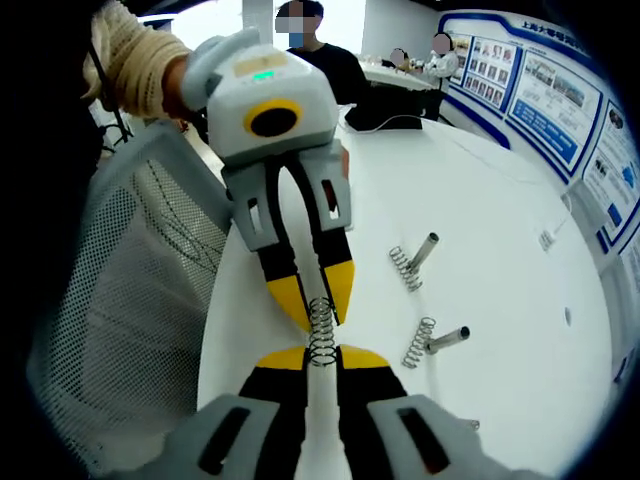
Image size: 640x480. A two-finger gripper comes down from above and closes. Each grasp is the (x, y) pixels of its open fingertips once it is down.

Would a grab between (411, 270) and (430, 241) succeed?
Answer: Yes

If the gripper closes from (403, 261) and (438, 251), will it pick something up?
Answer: Yes

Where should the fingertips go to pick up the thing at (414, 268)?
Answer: [[407, 259], [433, 250]]

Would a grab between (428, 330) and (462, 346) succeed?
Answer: Yes

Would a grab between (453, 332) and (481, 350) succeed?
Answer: No

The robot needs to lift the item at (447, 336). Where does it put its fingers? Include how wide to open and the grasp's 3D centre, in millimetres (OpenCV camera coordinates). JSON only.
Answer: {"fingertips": [[431, 337], [459, 344]], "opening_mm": 33, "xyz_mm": [108, 83, 151]}

